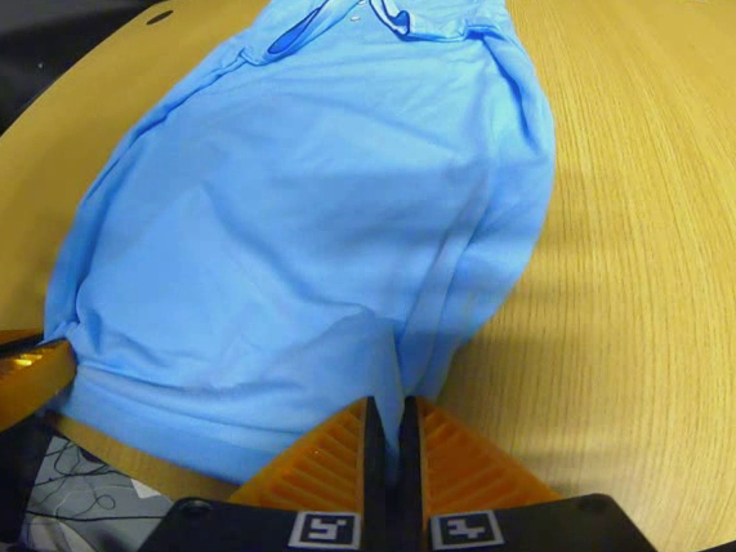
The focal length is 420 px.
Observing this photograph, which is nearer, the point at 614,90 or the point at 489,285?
the point at 489,285

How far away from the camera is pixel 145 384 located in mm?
173

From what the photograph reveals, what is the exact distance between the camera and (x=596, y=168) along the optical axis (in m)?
0.18

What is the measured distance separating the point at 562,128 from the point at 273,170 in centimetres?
17.1

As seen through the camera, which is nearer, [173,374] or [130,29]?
[173,374]

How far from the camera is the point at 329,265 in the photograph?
0.618 feet

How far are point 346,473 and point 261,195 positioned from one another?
174mm

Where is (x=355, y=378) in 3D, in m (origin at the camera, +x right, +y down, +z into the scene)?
(-0.005, 0.045, 0.155)

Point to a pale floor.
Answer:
[77,493]

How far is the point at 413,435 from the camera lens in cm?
11.6

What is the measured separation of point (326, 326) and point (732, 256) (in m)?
0.19

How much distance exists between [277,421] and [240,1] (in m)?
0.62

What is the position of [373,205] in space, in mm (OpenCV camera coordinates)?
(2, -39, 201)

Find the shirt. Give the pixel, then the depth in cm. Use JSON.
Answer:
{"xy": [321, 210], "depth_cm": 20.7}

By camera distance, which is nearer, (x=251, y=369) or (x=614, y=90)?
(x=251, y=369)

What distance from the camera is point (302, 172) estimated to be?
22.4 centimetres

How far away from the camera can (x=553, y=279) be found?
0.521 feet

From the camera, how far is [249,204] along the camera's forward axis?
0.721ft

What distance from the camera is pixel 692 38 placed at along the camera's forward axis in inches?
9.07
